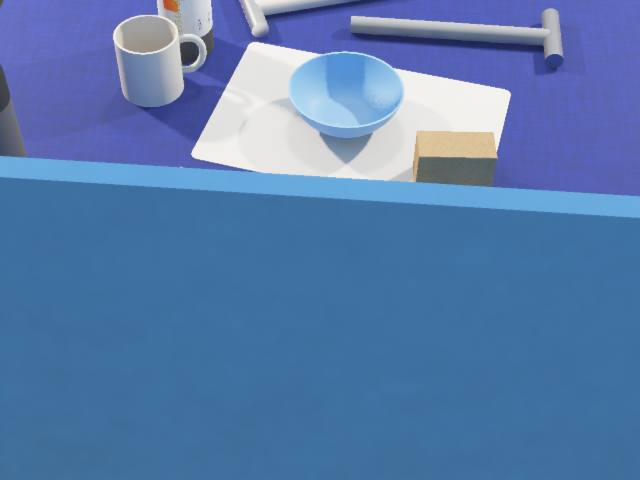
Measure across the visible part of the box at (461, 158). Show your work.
Real span ≈ 10.2 cm
Opposite edges: (414, 157), (496, 159)
Span in the image = sqrt((496 - 414)^2 + (159 - 157)^2) = 82 px
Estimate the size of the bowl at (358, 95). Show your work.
Real span ≈ 15.5 cm
Opposite edges: (289, 95), (403, 95)
Span in the image = 403 - 289 = 114 px
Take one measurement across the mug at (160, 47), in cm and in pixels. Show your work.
Real span ≈ 12.2 cm
Opposite edges: (155, 15), (169, 102)
Span in the image = sqrt((169 - 155)^2 + (102 - 15)^2) = 88 px
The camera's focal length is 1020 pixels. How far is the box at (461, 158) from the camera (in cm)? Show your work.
Distance = focal length * real span / span in the image = 1020 * 10.2 / 82 = 126.9 cm
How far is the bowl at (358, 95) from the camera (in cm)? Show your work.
Distance = focal length * real span / span in the image = 1020 * 15.5 / 114 = 138.7 cm
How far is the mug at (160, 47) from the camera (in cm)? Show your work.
Distance = focal length * real span / span in the image = 1020 * 12.2 / 88 = 141.4 cm
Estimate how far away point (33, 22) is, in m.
1.548
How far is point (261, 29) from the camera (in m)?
1.522
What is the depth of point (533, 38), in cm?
151.2
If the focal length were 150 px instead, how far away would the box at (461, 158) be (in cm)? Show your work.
Distance = focal length * real span / span in the image = 150 * 10.2 / 82 = 18.7 cm
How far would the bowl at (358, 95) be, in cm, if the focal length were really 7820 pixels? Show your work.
Distance = focal length * real span / span in the image = 7820 * 15.5 / 114 = 1063.2 cm
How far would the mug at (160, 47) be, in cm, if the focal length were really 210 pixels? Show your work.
Distance = focal length * real span / span in the image = 210 * 12.2 / 88 = 29.1 cm
